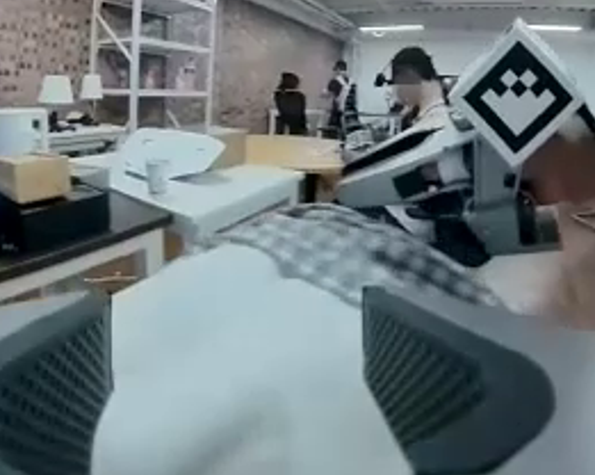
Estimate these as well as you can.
how much further back is the spot at (x=267, y=117) compared to the spot at (x=520, y=90)
Options: 4936 millimeters | 2521 millimeters
4936 millimeters
Let me know the depth of the spot at (x=172, y=44).
Options: 1105 millimeters | 1635 millimeters | 747 millimeters | 2418 millimeters
2418 millimeters
Looking at this photo, is the spot at (x=5, y=245) or the spot at (x=534, y=224) farther from where the picture was taken?
Options: the spot at (x=5, y=245) | the spot at (x=534, y=224)
the spot at (x=5, y=245)
The spot at (x=153, y=231) — depth?
Options: 804 millimeters | 1905 millimeters | 2933 millimeters | 1238 millimeters
804 millimeters
I want to know how far the spot at (x=153, y=156) is from the camera.
Options: 2517 millimeters | 1155 millimeters
1155 millimeters
